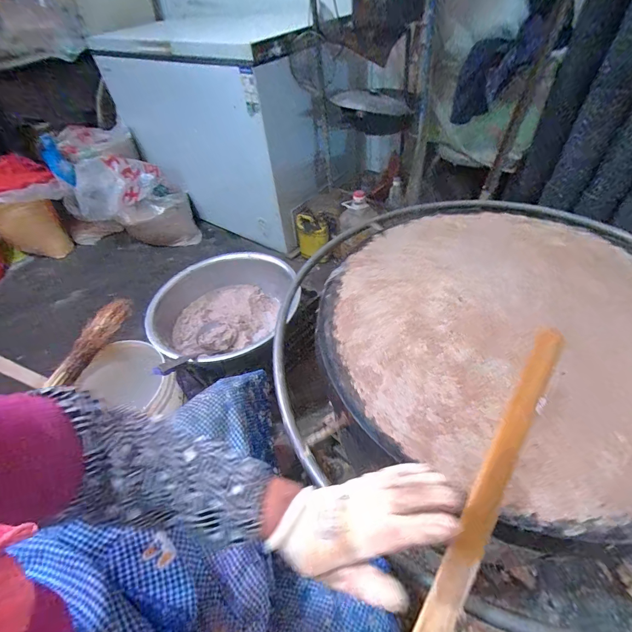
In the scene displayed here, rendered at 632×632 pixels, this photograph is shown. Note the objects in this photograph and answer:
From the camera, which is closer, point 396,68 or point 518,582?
point 518,582

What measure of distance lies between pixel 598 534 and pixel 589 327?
0.315 m

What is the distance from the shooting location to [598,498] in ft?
1.263

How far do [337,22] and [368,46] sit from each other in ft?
0.520

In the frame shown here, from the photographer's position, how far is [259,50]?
40.06 inches

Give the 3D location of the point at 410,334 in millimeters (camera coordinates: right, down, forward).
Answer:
(156, 30, 554)

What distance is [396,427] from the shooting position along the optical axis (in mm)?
456

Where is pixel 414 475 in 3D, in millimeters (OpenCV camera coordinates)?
(89, 145, 304)

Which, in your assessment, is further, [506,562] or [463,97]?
[463,97]

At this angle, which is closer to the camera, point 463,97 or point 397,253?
point 397,253

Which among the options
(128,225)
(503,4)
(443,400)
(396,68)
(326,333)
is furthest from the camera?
(128,225)

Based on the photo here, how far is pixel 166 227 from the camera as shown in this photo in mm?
1942

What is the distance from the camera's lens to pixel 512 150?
1.138 meters

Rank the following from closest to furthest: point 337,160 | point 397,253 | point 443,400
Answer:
1. point 443,400
2. point 397,253
3. point 337,160

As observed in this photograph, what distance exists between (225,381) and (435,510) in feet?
1.433

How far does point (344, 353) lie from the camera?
1.779ft

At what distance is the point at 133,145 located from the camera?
6.380 ft

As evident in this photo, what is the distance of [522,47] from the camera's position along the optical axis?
0.911 m

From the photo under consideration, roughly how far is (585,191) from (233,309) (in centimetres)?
112.7

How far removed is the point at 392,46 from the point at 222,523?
4.799ft

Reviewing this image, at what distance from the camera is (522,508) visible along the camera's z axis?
15.12 inches

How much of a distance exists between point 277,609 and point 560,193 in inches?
50.21

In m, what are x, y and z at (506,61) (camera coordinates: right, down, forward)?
(0.534, -0.714, 0.937)
